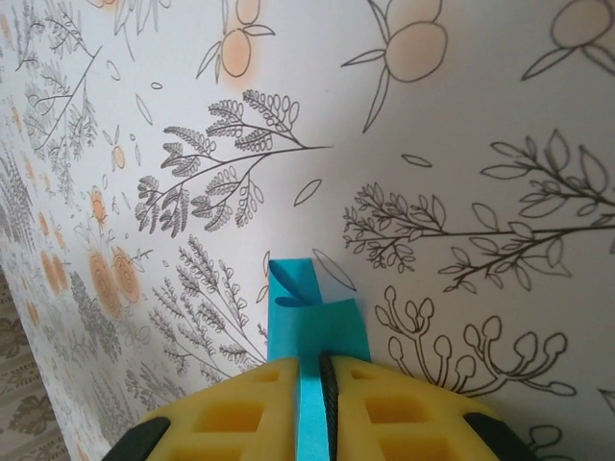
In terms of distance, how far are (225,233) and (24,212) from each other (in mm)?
317

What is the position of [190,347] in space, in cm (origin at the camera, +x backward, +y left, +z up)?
(-15.5, 5.0, -4.9)

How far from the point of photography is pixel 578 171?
5.0 centimetres

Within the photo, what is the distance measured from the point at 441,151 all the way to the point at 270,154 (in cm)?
4.3

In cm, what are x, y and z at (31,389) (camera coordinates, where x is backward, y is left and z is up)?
(-63.2, 47.6, -27.1)

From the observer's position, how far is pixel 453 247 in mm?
66

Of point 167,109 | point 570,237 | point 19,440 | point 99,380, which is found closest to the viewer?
point 570,237

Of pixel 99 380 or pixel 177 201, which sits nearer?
pixel 177 201

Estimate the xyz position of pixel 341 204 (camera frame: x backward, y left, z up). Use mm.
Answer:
(-80, -7, 6)

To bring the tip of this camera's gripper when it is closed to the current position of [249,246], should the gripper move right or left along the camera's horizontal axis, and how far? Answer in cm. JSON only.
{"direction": "left", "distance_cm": 1.9}

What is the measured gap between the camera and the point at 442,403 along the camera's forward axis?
0.215ft

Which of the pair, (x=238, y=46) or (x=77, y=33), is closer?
(x=238, y=46)

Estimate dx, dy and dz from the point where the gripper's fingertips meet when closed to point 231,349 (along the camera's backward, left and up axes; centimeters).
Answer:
(-3.8, 2.9, -0.6)

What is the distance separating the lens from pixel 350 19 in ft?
0.222

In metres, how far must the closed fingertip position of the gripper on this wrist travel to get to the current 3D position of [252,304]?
0.031

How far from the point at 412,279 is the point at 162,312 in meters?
0.129

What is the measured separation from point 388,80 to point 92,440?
48.9 centimetres

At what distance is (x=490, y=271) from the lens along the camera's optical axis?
2.45 inches

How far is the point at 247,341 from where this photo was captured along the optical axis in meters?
0.122

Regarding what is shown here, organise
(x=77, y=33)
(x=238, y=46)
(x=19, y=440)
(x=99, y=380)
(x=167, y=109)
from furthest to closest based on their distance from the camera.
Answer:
1. (x=19, y=440)
2. (x=99, y=380)
3. (x=77, y=33)
4. (x=167, y=109)
5. (x=238, y=46)

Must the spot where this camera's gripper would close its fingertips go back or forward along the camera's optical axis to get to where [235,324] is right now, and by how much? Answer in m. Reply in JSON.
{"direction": "forward", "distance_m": 0.031}

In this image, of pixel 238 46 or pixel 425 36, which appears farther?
pixel 238 46

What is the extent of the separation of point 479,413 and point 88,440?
0.502 meters

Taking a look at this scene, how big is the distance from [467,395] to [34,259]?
414 mm

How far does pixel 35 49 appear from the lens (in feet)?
0.633

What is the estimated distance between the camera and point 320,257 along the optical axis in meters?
0.089

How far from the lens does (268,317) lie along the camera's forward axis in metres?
0.106
